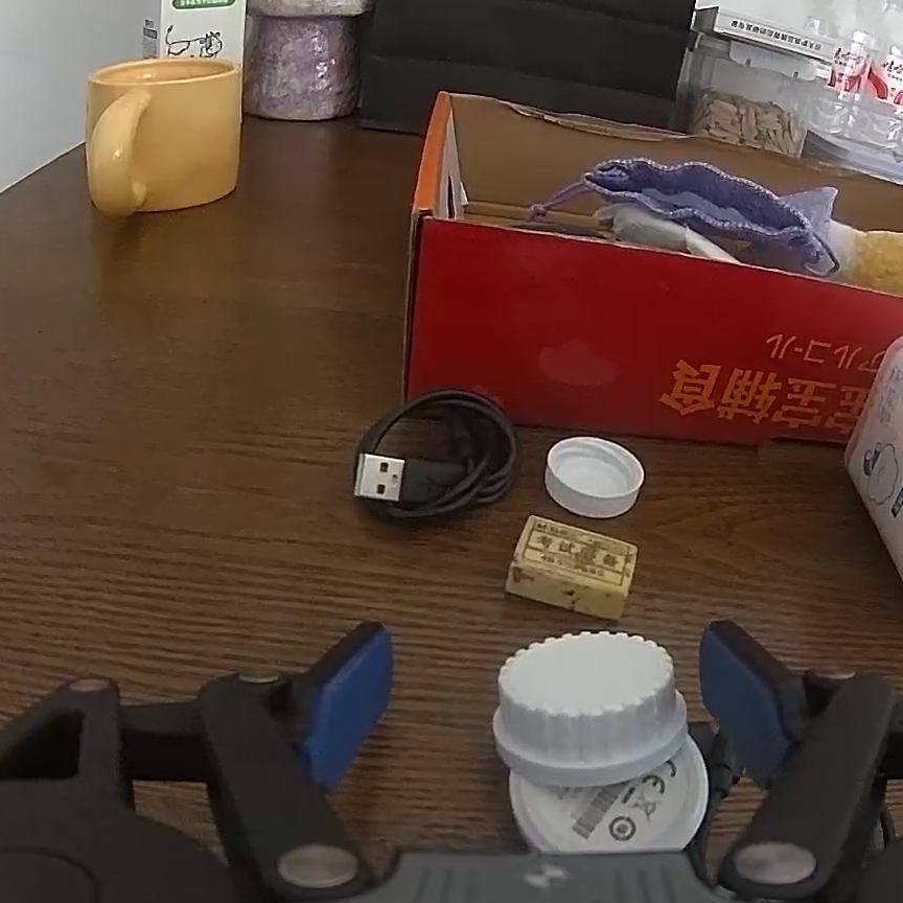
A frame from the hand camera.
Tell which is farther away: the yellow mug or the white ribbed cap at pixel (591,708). yellow mug
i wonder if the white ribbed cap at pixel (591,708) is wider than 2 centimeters Yep
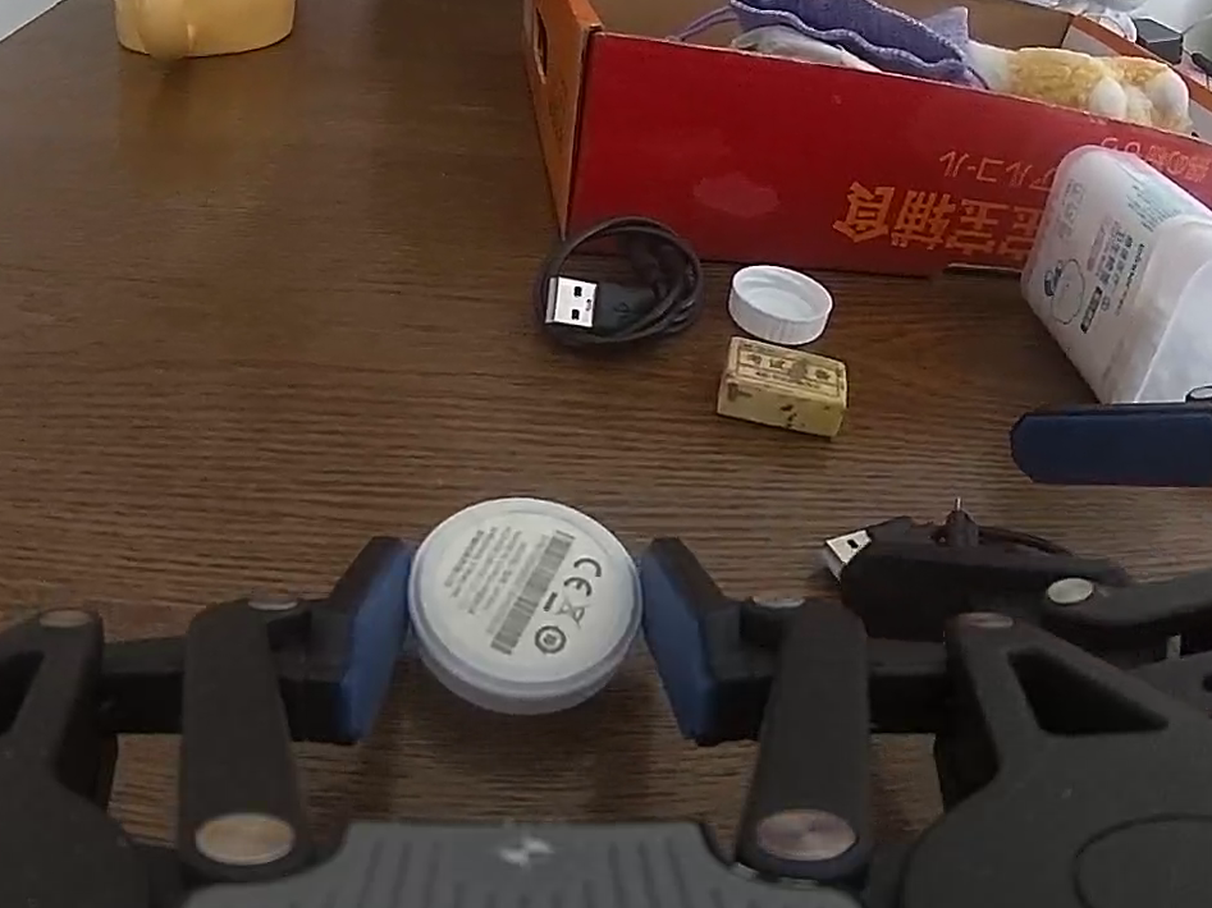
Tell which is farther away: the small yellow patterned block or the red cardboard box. red cardboard box
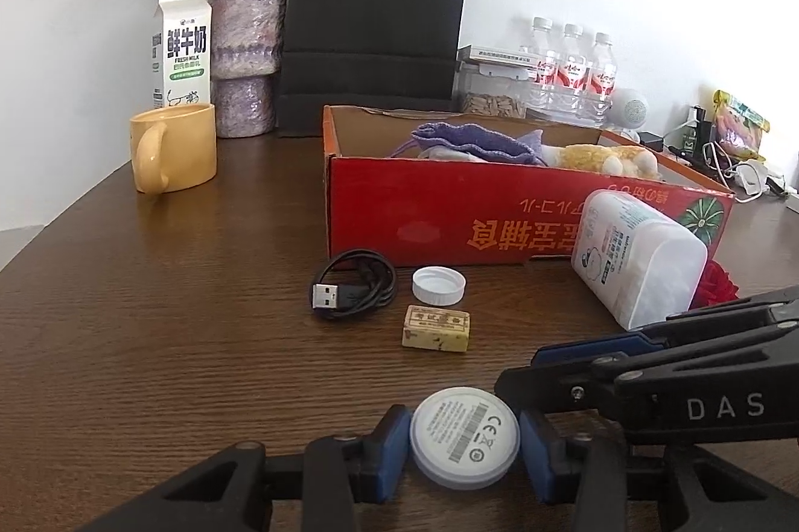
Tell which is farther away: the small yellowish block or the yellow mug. yellow mug
